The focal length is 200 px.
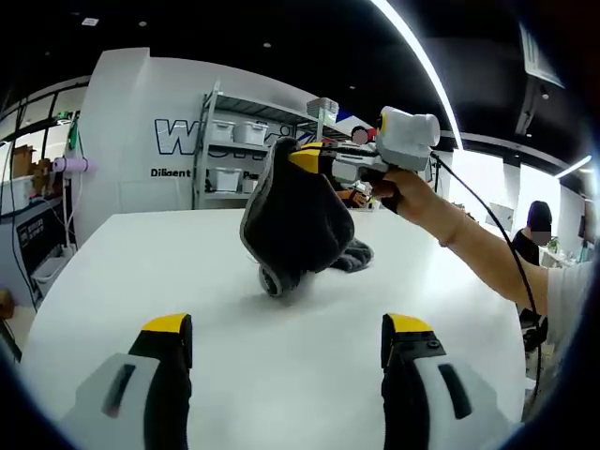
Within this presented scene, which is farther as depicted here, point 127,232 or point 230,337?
point 127,232

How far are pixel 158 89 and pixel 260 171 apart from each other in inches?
84.86

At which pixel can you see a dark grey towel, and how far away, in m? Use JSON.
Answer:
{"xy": [295, 225], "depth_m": 0.291}

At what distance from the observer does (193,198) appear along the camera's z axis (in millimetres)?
2513

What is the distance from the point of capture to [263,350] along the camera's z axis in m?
0.19

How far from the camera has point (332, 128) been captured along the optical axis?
3121 millimetres

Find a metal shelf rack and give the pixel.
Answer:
[230, 150]

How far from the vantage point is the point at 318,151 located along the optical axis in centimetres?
25.0

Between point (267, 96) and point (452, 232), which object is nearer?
point (452, 232)

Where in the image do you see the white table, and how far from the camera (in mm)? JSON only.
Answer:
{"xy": [187, 272], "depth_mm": 326}

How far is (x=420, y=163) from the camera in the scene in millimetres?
197

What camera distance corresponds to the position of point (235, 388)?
130mm

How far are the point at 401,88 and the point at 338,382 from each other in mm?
4393

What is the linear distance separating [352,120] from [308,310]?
551.1 centimetres

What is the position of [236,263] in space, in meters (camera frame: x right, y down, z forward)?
(-0.121, 0.077, 0.393)

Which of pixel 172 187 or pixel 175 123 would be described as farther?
pixel 175 123

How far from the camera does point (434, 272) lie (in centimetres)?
43.0

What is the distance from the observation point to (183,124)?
7.006 ft

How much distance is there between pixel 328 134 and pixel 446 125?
11.848ft

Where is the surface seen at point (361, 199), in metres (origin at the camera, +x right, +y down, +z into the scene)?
(0.548, -0.228, 1.576)
